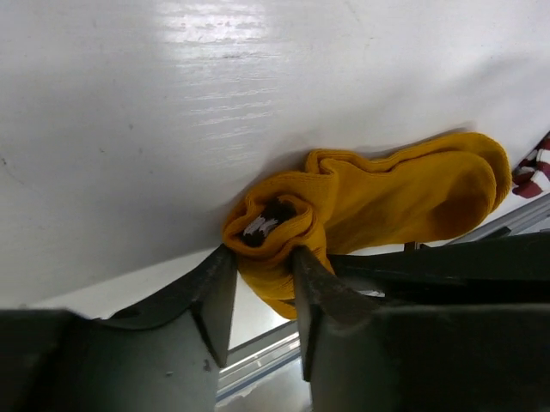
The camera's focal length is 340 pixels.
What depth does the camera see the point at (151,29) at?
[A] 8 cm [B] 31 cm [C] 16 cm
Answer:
[A] 8 cm
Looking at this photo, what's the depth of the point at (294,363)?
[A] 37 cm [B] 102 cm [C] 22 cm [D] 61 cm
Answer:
[A] 37 cm
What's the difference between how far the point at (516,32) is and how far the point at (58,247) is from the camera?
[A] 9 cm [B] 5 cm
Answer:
[B] 5 cm
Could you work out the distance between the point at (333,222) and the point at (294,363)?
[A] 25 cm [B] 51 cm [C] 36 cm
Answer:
[A] 25 cm
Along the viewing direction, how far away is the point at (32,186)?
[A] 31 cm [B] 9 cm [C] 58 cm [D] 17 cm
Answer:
[B] 9 cm
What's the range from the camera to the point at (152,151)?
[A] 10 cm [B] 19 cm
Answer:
[A] 10 cm
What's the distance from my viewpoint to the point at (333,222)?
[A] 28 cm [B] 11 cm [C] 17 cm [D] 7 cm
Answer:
[C] 17 cm
